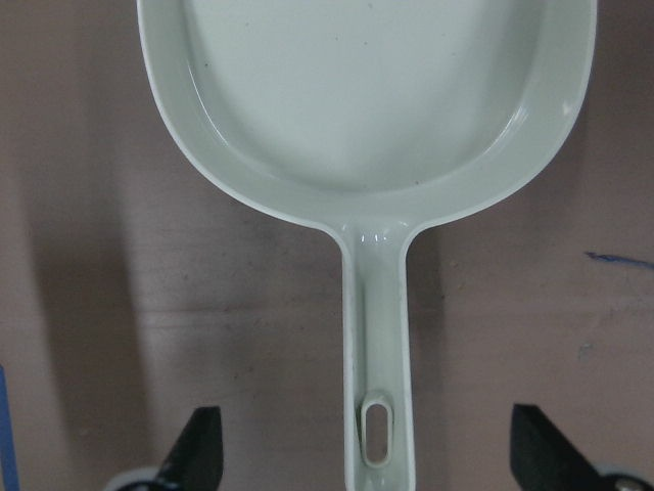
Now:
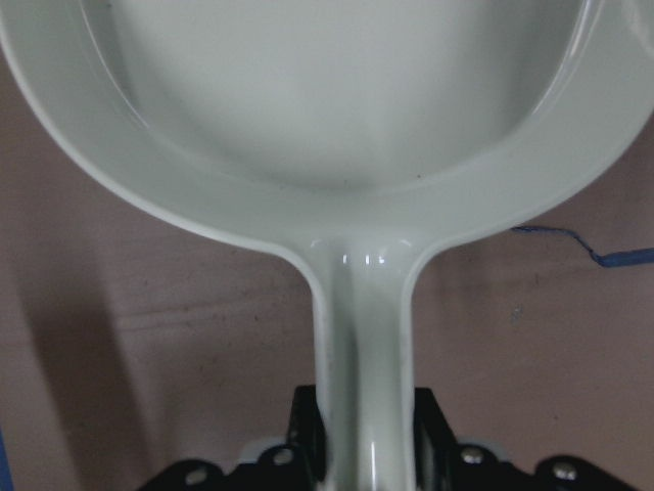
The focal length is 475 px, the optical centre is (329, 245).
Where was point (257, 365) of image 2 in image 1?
[297, 379]
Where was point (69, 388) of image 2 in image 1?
[89, 384]
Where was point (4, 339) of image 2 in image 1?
[22, 324]
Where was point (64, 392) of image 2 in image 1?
[83, 388]
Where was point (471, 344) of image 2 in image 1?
[532, 377]
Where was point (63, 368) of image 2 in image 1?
[84, 362]
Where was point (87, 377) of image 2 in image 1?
[109, 375]
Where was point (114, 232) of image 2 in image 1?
[156, 219]
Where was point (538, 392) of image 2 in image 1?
[596, 434]
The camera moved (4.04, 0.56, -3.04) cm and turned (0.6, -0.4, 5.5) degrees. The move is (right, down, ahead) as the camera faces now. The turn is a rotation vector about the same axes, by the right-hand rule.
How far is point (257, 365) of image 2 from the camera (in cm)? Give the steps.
In image 1: (297, 379)
Lens distortion: small
With the camera's turn undone = (297, 379) rotated by (-0.6, 0.4, -5.5) degrees = (313, 387)
Disparity in x = 313 - 257 = 56 px
Pixels from centre = 313 - 329 = -16 px
Depth = (focal length · move right - pixels from centre · move ahead) / disparity = (475 · 4.04 - (-16) · (-3.04)) / 56 = (1919 - 48.64) / 56 = 1870.36 / 56 = 33.4 cm
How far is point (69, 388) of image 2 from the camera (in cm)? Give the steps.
In image 1: (89, 384)
Lens distortion: small
With the camera's turn undone = (89, 384) rotated by (-0.6, 0.4, -5.5) degrees = (107, 411)
Disparity in x = 107 - 69 = 38 px
Pixels from centre = 107 - 329 = -222 px
Depth = (focal length · move right - pixels from centre · move ahead) / disparity = (475 · 4.04 - (-222) · (-3.04)) / 38 = (1919 - 674.88) / 38 = 1244.12 / 38 = 32.7 cm
